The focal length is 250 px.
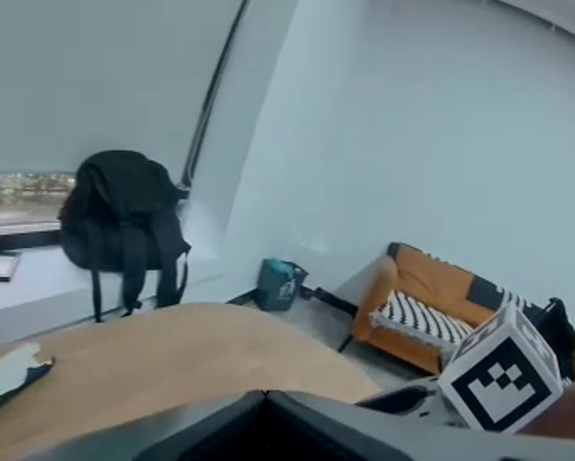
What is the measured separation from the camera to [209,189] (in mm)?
1033

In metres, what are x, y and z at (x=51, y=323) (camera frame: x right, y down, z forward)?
(-0.543, 0.196, 0.417)

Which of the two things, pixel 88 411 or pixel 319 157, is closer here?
pixel 88 411

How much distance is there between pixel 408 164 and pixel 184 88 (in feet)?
4.739

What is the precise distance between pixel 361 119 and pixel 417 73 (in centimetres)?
53.0

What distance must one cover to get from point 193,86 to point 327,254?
140.0 cm

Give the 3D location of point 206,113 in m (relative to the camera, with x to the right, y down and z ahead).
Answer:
(-0.327, -0.495, 1.005)

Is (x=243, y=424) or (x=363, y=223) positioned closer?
(x=243, y=424)

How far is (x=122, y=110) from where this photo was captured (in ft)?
2.185

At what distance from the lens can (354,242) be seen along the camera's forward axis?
182.0 cm

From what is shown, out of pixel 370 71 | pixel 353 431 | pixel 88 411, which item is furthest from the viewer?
pixel 370 71

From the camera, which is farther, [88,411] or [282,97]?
[282,97]

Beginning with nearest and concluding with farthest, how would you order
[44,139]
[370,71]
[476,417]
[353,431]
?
1. [353,431]
2. [476,417]
3. [44,139]
4. [370,71]

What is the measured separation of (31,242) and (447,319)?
1.822 m

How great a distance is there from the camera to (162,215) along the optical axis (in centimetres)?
73.9

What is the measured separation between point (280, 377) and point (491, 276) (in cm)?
174.9

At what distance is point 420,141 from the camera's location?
5.381 ft

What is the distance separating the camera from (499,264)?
1.428m

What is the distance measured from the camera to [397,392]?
22.1 cm

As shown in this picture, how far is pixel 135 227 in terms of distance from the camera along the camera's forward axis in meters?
0.646

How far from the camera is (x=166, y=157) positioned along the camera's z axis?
899 millimetres

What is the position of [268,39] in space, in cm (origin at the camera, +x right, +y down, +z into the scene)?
(-5.9, -76.7, 92.1)

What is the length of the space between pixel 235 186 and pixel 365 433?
98.5 centimetres
